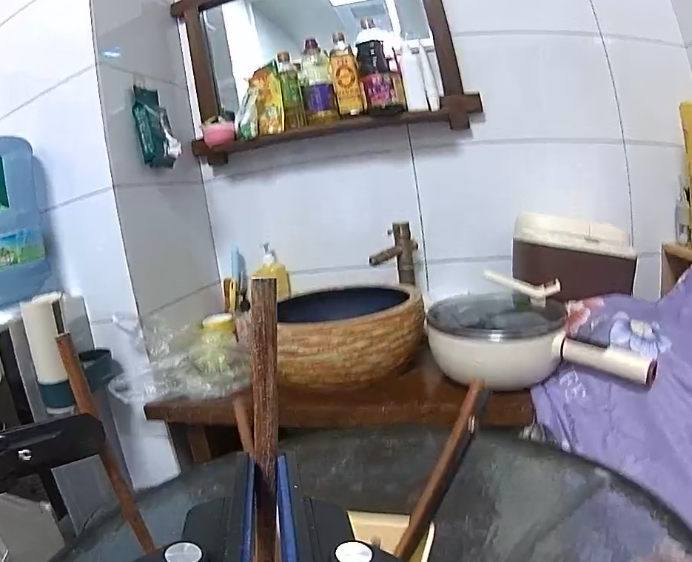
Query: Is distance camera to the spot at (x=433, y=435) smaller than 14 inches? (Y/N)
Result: N
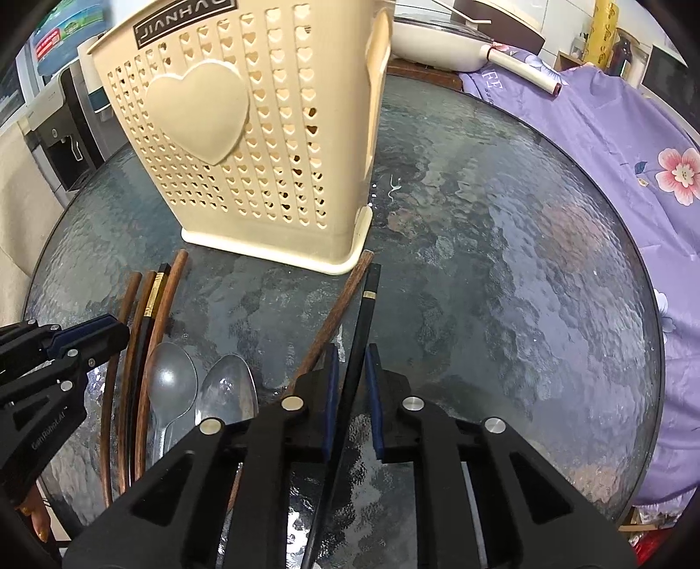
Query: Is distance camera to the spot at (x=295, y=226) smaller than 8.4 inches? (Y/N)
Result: Y
